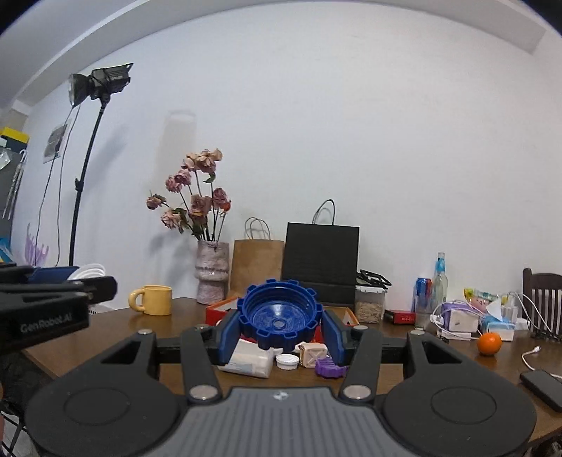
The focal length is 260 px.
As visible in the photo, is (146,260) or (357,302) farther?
(146,260)

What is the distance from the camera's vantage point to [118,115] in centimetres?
124.8

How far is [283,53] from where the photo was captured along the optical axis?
3.450 ft

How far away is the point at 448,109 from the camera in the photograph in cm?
88.5

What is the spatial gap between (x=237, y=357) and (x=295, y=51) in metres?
1.369

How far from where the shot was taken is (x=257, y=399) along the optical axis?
0.054m

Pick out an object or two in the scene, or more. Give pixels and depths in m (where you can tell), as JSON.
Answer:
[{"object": "brown bag", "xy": [256, 265], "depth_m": 0.959}, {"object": "phone", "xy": [543, 385]}, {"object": "flower vase", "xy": [211, 272], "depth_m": 0.933}, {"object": "small white cap", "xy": [287, 361], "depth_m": 0.424}, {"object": "black bag", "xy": [320, 265], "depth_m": 0.866}, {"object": "yellow mug", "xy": [153, 300], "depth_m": 0.672}]

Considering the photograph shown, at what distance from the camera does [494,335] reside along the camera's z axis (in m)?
0.440

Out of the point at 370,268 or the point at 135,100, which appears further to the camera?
the point at 135,100

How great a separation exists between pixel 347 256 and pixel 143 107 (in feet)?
4.552

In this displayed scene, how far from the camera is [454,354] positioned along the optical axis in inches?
2.74

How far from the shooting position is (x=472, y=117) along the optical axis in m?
0.857

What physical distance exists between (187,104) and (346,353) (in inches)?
56.07

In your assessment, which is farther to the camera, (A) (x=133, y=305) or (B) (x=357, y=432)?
(A) (x=133, y=305)

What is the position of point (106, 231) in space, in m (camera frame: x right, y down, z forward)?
(-0.958, -0.123, 1.201)

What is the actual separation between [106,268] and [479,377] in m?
1.524

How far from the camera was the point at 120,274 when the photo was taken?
3.829 ft

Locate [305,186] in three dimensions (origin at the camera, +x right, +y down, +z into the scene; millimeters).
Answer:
(93, -262, 999)
